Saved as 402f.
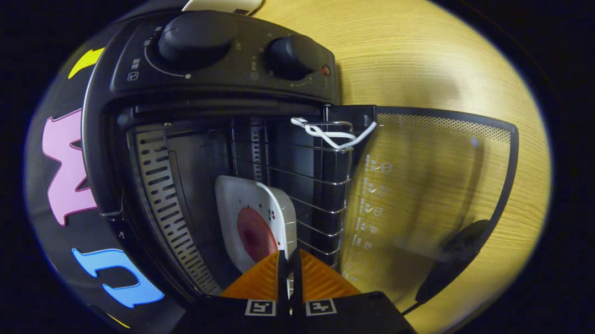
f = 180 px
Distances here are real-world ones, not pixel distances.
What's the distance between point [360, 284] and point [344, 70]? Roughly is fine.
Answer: It's about 310 mm.
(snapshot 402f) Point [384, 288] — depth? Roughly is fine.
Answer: Approximately 158 mm.
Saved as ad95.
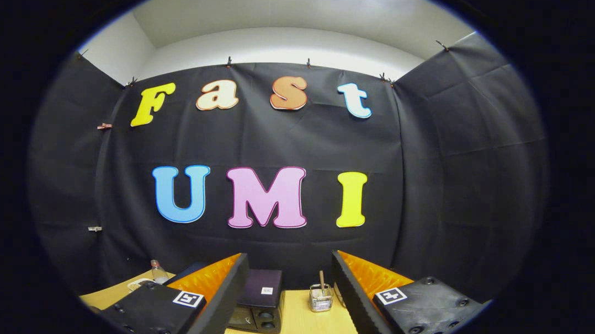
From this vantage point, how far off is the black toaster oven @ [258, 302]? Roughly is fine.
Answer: I'd say 368 mm.
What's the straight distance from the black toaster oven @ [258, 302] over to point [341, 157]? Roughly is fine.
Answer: Straight line: 820 mm.
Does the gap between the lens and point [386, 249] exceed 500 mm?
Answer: Yes.
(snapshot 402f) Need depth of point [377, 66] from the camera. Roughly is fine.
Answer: I'd say 137 mm.
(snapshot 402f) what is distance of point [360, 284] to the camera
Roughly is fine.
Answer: Looks like 183 mm.
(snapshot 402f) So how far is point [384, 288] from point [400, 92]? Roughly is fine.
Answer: Straight line: 267 mm.
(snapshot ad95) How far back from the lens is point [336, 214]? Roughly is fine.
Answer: 842 mm from the camera.
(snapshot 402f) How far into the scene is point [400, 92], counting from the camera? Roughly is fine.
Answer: 132 mm from the camera.
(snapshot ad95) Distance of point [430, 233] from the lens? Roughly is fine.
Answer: Point [430, 233] sits about 730 mm away.
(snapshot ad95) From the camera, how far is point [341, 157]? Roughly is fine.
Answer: Roughly 899 mm.
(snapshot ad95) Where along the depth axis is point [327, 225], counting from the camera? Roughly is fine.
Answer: Roughly 826 mm.
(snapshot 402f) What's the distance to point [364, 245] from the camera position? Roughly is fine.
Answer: Point [364, 245] sits about 174 mm away.
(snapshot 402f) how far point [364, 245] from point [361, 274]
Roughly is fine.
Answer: approx 60 mm
